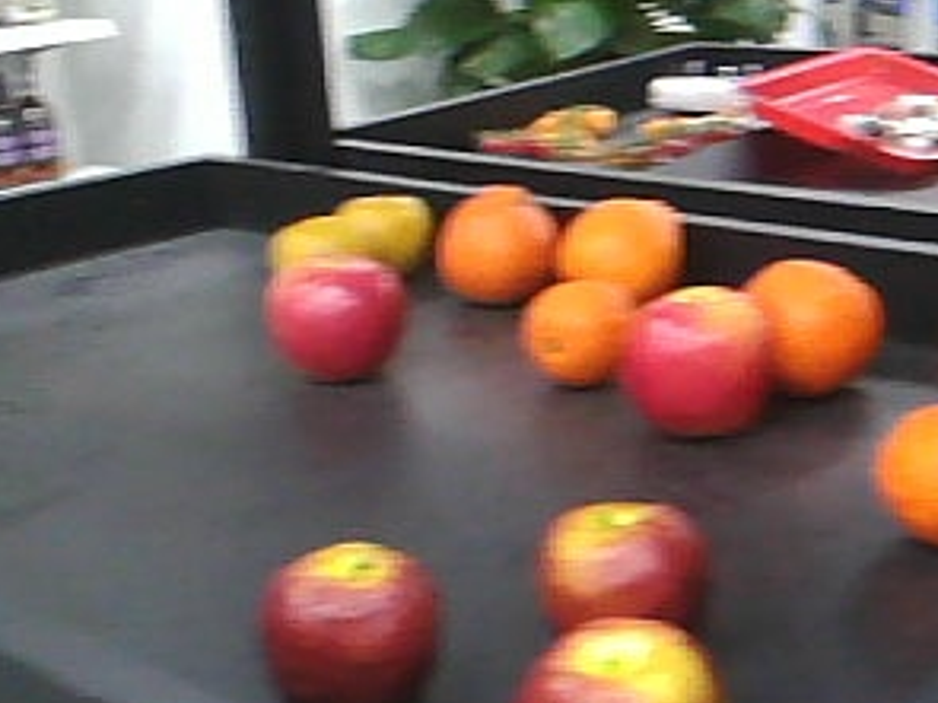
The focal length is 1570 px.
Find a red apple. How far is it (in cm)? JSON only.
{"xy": [351, 615], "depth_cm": 62.3}
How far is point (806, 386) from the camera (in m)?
1.012
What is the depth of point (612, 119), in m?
1.972
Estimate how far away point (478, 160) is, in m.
1.522
